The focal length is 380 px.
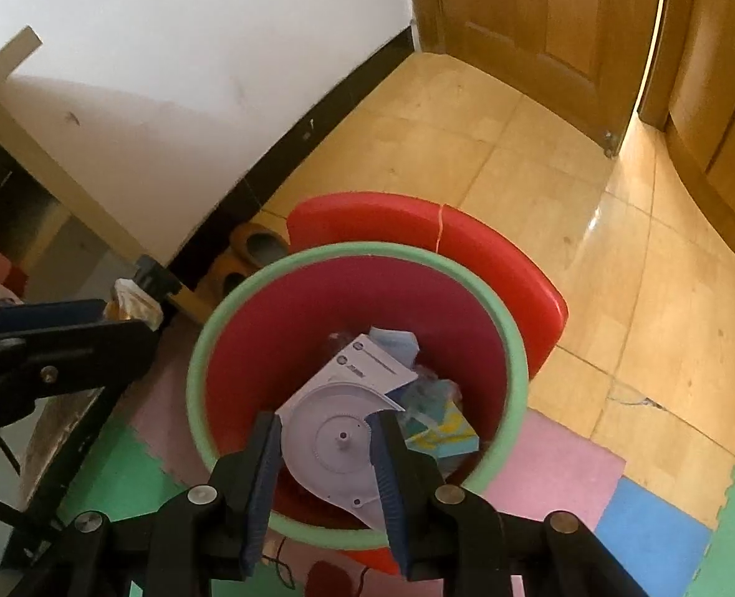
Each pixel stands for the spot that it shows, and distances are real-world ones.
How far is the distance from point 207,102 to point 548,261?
86.3 cm

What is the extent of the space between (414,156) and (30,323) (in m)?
1.060

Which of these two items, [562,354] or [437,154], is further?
[437,154]

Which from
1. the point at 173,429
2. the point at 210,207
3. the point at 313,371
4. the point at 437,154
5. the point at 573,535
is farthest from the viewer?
the point at 437,154

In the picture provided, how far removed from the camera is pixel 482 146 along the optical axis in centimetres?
101.8

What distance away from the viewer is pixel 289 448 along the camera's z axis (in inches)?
4.62

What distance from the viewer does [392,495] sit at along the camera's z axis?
0.276ft

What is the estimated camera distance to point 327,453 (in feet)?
0.387

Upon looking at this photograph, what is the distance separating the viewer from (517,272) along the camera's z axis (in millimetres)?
297

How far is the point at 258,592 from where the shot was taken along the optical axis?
0.588 m

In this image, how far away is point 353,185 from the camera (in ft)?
3.349

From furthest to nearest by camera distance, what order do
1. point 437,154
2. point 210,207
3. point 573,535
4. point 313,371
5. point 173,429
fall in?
point 437,154 > point 210,207 > point 173,429 > point 313,371 > point 573,535

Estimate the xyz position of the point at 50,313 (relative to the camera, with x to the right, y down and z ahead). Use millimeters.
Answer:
(-118, 4, 108)

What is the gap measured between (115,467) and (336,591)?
63.5 cm

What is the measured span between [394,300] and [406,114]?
967 mm

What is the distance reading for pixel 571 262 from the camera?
81.4cm

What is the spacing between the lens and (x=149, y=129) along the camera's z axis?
0.653 metres

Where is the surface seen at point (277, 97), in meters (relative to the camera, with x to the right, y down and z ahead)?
(-0.228, -0.547, 0.916)

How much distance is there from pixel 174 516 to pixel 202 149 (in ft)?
2.973

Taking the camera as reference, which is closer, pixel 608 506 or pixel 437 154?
pixel 608 506

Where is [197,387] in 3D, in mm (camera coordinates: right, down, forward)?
(-127, 66, 263)

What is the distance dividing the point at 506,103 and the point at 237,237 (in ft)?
3.117

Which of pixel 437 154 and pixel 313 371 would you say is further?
pixel 437 154
